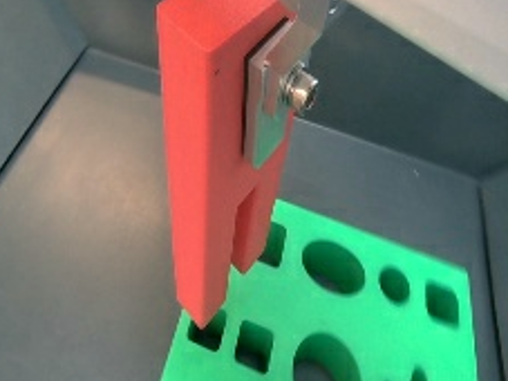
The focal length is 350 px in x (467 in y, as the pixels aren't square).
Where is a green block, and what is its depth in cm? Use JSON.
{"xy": [343, 350], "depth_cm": 28.0}
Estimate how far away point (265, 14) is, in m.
0.109
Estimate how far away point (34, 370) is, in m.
0.306
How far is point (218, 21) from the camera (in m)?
0.105
